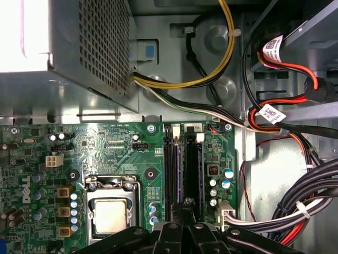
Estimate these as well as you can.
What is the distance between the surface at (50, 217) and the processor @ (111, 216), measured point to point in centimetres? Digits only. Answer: 6.1
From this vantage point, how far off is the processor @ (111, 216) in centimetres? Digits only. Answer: 19.3
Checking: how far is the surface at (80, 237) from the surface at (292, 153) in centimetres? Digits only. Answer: 22.5
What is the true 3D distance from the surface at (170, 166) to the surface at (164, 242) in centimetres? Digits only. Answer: 11.0
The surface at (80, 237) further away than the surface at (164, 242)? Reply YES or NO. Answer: YES.
